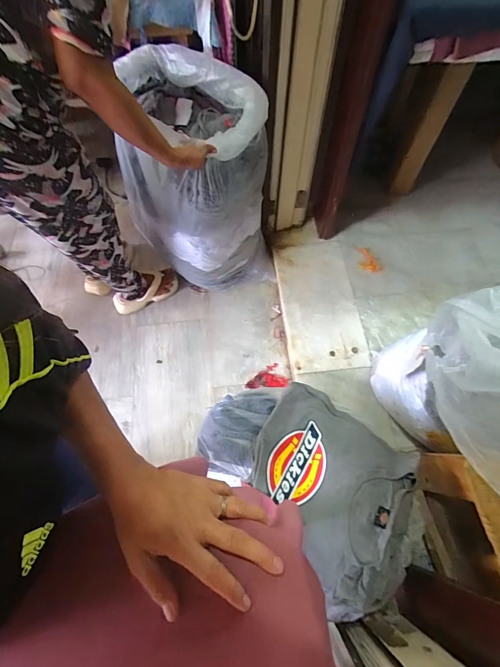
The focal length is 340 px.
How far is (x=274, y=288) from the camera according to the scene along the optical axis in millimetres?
1485

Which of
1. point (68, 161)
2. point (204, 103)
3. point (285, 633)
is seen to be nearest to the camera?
point (285, 633)

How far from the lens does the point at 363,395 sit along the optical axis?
1.233m

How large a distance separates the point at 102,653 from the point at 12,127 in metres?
0.787

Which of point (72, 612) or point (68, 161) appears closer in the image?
point (72, 612)

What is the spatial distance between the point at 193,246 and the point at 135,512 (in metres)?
0.948

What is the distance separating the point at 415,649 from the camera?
674 mm

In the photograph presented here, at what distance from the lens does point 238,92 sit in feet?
3.041

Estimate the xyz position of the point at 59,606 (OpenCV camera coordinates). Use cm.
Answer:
(-19.3, 27.6, 34.8)

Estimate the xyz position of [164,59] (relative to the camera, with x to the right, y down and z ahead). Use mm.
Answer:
(-248, -798, 1000)

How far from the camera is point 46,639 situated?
1.095ft

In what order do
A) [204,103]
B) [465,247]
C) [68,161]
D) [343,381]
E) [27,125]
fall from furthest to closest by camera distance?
[465,247]
[343,381]
[204,103]
[68,161]
[27,125]

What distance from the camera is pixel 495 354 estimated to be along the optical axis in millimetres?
655

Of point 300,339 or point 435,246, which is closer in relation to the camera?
point 300,339

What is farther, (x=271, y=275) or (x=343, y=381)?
(x=271, y=275)

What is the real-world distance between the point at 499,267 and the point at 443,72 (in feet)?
2.472

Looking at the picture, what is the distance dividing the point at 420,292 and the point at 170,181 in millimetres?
1032

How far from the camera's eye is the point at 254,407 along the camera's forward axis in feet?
3.183

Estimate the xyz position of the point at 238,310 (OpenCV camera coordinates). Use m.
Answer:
(-0.047, -0.097, 1.419)

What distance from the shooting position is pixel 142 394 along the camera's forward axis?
1294mm

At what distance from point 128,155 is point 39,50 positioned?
1.456ft

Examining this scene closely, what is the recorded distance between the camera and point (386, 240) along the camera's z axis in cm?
147.7

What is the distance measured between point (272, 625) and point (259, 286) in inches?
49.65
